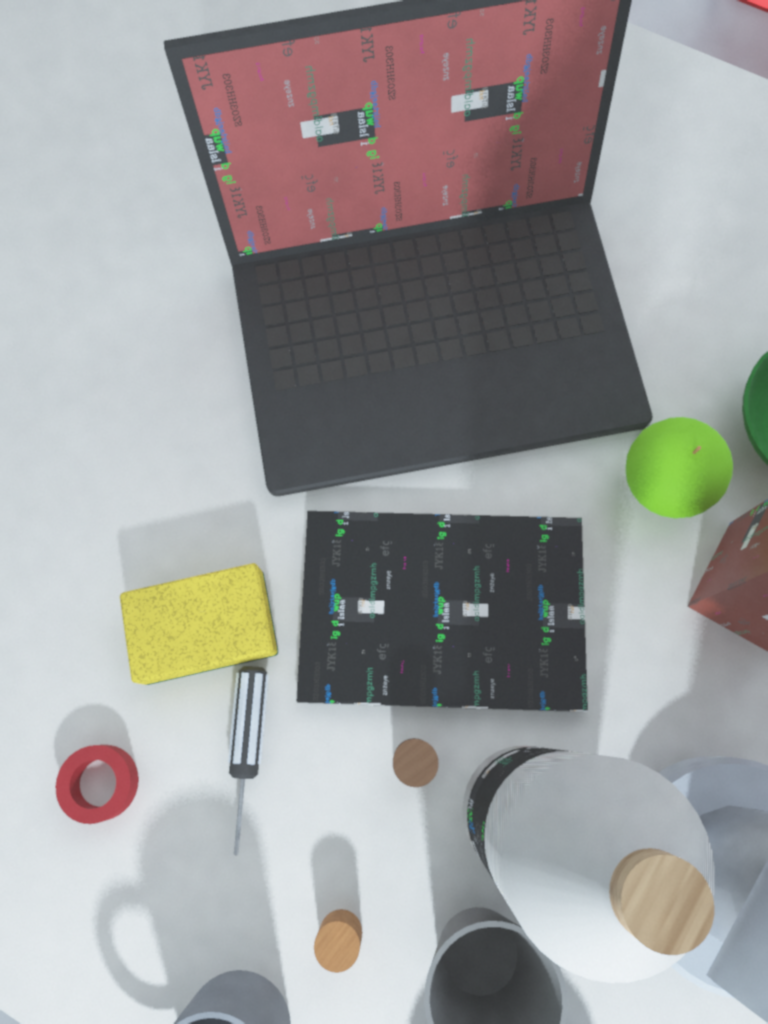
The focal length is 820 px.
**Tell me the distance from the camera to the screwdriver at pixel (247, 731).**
roughly 56.2 cm

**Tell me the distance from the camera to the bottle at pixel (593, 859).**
roughly 29.7 cm

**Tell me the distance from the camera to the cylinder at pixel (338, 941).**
roughly 51.3 cm

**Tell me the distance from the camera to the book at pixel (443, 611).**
roughly 58.9 cm

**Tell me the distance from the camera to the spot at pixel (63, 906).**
roughly 55.5 cm

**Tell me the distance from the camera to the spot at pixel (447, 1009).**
roughly 48.8 cm

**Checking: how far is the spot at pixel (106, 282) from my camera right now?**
roughly 67.8 cm

